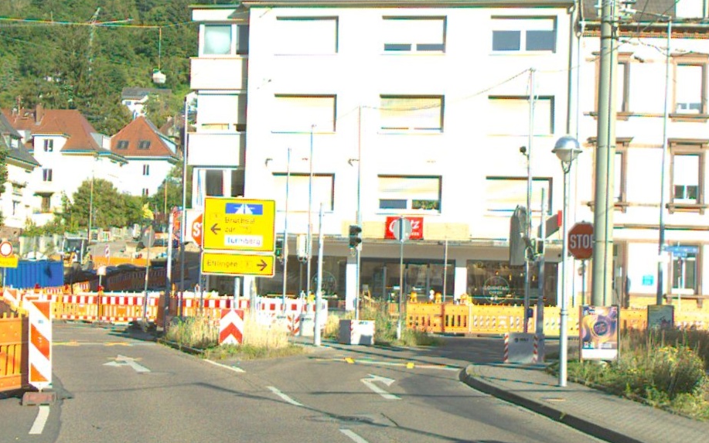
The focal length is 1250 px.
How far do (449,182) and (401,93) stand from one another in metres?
3.86

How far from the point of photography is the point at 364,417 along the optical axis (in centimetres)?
1489

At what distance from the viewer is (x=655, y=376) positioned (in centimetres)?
1757

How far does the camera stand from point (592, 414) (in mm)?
14934

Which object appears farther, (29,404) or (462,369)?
(462,369)

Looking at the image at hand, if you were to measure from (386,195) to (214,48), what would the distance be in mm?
9238

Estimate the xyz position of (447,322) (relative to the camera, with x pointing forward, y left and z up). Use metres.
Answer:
(42.38, -3.13, -3.26)

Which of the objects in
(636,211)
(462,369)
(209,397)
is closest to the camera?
(209,397)

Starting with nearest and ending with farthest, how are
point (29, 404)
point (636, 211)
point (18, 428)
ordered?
point (18, 428)
point (29, 404)
point (636, 211)

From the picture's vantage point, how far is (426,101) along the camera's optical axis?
49.4 meters

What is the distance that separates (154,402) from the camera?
16.3 metres

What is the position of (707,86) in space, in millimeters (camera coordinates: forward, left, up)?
(48966, -13511, 4914)

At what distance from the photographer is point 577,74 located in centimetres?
4872

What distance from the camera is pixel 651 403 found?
54.5 feet

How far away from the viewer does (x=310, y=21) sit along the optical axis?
5019 cm

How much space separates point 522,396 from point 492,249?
102 ft

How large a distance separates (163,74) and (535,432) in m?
31.8

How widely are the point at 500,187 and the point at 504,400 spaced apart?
3117 cm

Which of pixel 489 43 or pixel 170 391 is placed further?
pixel 489 43

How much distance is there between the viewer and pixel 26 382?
16.4 meters

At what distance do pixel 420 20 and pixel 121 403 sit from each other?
116 ft

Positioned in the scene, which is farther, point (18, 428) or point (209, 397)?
point (209, 397)

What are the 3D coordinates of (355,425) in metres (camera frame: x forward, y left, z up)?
(14.23, -0.01, -2.22)
